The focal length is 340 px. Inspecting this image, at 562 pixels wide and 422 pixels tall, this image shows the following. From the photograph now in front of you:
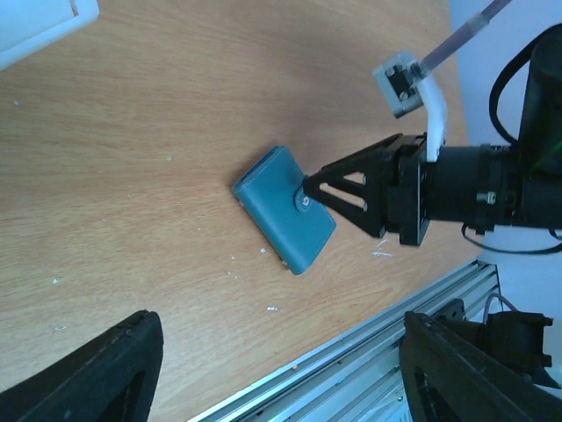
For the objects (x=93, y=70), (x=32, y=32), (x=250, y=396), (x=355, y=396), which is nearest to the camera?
(x=32, y=32)

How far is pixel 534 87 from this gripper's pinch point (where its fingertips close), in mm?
174

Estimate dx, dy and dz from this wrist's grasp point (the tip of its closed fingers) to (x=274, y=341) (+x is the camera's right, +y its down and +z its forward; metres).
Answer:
(-0.004, 0.091, 0.225)

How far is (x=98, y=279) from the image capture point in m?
0.227

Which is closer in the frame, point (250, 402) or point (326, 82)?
point (250, 402)

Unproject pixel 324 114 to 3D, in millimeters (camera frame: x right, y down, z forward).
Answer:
(54, -108, 398)

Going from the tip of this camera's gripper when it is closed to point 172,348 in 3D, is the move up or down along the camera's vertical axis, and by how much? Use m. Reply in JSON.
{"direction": "down", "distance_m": 0.071}

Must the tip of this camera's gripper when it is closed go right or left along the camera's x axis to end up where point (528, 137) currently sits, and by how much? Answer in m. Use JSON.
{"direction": "right", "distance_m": 0.138}

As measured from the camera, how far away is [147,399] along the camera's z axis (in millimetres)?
91

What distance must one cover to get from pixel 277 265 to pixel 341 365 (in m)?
0.147

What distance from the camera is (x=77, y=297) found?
21.8 cm

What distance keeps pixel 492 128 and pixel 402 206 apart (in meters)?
0.604

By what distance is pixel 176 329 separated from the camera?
260mm

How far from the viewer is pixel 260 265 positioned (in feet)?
1.041

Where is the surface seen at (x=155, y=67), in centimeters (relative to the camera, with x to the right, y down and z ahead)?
(-9.6, -11.0, 26.7)

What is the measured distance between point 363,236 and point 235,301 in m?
0.199

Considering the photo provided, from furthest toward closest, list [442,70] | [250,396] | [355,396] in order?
[442,70], [355,396], [250,396]

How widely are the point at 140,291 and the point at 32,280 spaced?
6.6 cm

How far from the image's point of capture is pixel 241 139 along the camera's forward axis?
0.315 m

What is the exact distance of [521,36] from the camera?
0.653 metres

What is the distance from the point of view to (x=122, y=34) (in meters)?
0.252

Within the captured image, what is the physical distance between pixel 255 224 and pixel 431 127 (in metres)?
0.167

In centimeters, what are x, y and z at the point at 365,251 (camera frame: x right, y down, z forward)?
(10.9, 5.4, 42.8)

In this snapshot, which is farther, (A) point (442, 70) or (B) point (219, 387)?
(A) point (442, 70)

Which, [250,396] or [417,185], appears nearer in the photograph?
[417,185]

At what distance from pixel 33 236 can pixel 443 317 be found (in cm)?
53.3

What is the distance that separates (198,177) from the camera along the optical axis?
0.283 metres
